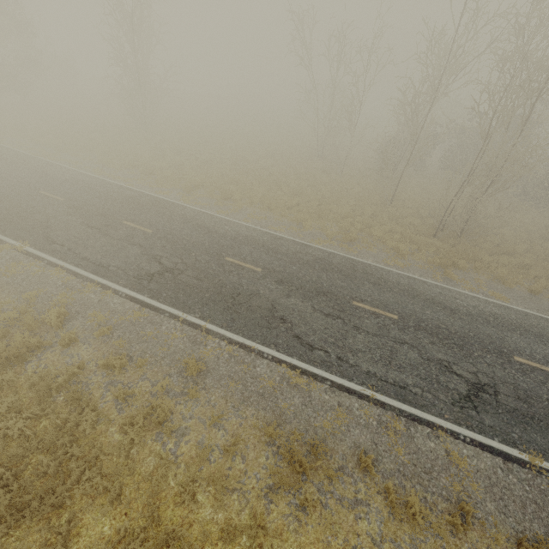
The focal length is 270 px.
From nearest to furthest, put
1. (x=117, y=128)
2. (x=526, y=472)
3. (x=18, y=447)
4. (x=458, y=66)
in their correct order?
(x=18, y=447) → (x=526, y=472) → (x=458, y=66) → (x=117, y=128)

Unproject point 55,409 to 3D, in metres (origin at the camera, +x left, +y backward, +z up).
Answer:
(5.62, -7.04, -3.46)

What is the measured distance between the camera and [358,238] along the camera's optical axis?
1603cm

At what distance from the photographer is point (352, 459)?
6.87 meters

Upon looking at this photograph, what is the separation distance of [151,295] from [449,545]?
10577 mm

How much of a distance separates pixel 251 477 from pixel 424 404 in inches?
209

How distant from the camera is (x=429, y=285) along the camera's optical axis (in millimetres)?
12922

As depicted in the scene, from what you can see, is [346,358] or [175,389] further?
[346,358]

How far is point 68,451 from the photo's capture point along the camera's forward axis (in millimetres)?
6273

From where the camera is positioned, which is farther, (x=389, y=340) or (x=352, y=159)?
(x=352, y=159)

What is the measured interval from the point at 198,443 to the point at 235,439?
3.03 feet

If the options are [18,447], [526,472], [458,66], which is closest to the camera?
[18,447]

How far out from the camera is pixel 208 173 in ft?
66.6

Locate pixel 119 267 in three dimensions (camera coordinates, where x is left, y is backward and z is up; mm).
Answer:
(6280, -11133, 296)

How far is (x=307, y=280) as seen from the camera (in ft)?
38.9

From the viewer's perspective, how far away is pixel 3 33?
25516 millimetres

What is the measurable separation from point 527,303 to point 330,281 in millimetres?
9749

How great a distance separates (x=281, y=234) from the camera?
15039mm

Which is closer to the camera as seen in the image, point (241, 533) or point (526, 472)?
point (241, 533)

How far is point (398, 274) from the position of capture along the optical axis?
13.3 metres

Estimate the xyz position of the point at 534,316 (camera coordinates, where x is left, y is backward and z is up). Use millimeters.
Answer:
(-11463, -12086, -1832)

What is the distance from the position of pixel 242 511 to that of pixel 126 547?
223cm

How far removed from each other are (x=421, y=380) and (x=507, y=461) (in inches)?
103
